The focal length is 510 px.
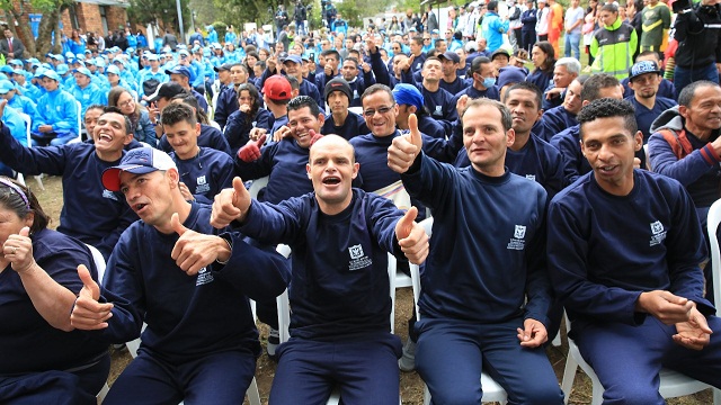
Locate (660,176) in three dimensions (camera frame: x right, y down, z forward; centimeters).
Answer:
(153, -13, 257)

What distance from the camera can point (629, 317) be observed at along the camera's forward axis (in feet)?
7.49

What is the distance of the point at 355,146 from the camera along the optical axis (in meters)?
4.04

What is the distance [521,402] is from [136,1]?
36.7m

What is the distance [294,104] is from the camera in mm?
4207

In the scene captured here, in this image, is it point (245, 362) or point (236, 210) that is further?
point (245, 362)

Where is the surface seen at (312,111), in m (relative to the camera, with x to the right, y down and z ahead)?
(-0.40, -0.76, 4.21)

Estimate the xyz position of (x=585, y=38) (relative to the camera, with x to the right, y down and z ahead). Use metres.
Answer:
(5.52, -4.03, 12.44)

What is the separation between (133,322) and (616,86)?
375cm

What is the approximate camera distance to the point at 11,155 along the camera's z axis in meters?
3.76

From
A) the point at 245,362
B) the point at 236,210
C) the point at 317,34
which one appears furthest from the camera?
the point at 317,34

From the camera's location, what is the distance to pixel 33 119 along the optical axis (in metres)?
8.38

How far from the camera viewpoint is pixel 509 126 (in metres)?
2.68

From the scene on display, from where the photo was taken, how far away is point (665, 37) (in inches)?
364

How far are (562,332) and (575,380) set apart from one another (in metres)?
0.53

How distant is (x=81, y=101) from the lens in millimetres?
10117

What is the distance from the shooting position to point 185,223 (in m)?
2.46

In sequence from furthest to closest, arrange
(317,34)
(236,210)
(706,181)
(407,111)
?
(317,34), (407,111), (706,181), (236,210)

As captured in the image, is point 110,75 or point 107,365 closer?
point 107,365

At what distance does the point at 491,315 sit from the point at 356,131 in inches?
113

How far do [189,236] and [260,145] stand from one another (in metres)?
2.52

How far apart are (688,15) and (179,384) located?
7.11 meters

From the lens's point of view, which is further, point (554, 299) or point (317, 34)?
point (317, 34)
